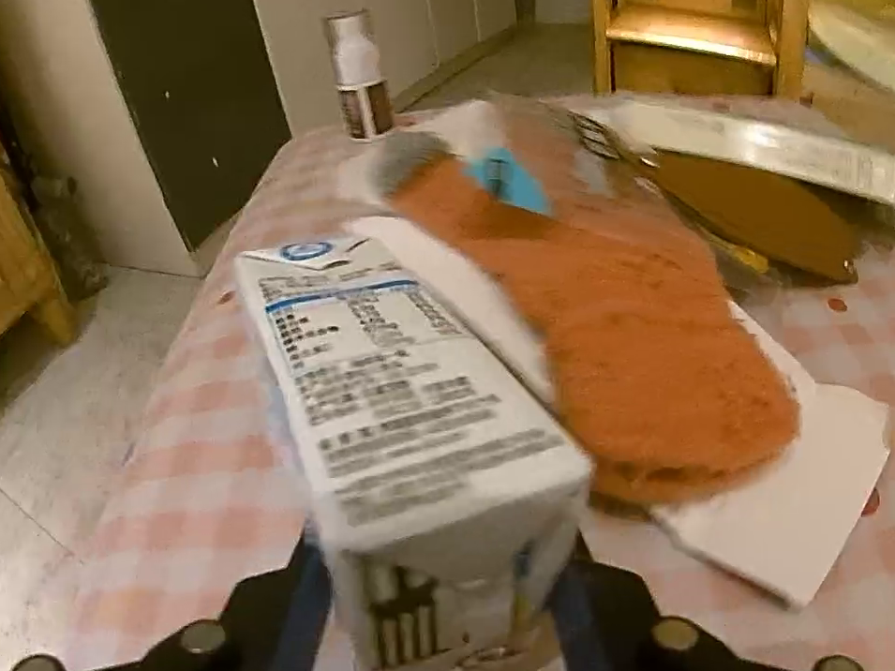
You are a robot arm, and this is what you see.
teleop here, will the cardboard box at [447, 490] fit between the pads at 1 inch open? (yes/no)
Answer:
no
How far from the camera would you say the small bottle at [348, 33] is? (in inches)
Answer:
12.7 inches
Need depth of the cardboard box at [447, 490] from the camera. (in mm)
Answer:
80 millimetres
